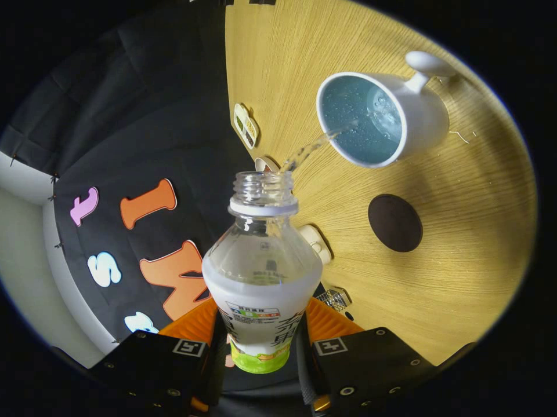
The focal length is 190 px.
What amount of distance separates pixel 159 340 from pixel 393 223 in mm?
317

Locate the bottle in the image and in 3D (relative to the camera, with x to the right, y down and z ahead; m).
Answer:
(261,272), at (-0.007, 0.031, 0.075)

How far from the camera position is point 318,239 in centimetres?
47.9

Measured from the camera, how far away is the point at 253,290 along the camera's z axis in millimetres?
71

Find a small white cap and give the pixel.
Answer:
(315, 242)

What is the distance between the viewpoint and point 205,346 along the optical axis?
0.06m

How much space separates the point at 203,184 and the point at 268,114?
47.6cm

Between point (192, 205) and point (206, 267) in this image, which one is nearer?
point (206, 267)

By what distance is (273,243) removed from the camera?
83 millimetres

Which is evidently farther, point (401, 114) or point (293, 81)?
point (293, 81)

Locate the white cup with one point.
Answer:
(422, 119)

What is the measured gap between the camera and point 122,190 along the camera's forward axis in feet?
2.38

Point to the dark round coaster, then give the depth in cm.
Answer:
(395, 222), 25.5 cm

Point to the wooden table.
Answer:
(465, 278)

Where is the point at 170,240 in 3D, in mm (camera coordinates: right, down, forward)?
(-457, 152, 704)

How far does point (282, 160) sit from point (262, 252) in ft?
1.57

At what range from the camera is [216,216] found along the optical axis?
748mm

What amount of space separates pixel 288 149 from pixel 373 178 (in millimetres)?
253

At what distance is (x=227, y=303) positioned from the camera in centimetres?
7.5

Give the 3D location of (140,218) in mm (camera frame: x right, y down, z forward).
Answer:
(-631, 47, 710)

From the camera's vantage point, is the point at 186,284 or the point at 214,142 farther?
the point at 214,142

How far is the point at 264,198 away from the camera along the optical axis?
82mm
